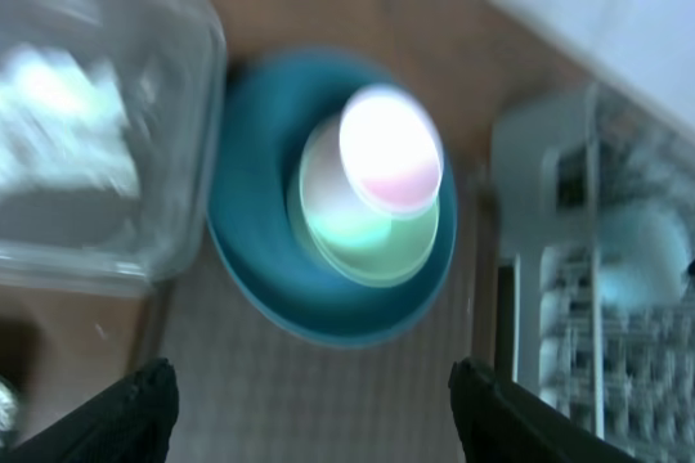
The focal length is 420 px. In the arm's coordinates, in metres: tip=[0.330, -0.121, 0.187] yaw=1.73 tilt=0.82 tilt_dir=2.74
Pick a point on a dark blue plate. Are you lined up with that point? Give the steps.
Dark blue plate: at (296, 88)
Going straight down, the gripper lands at: (154, 341)
Offset right in the picture ≈ 0.079 m
Offset up in the picture ≈ 0.182 m
Picture right, in the arm's axes = (cos(yaw), sin(yaw)) = (cos(1.73), sin(1.73)) = (-0.159, 0.987)
Picture up, in the arm's axes = (-sin(yaw), cos(yaw)) = (-0.987, -0.159)
Move = offset right × picture right + offset up × picture up = 0.079 × (-0.159, 0.987) + 0.182 × (-0.987, -0.159) = (-0.192, 0.049) m
Target = tip + move = (0.330, -0.121) + (-0.192, 0.049) = (0.138, -0.072) m
Distance to move = √((-0.192)² + 0.049²) = 0.198 m
Lined up (within 0.02 m)? 0.198 ≥ 0.02, so no
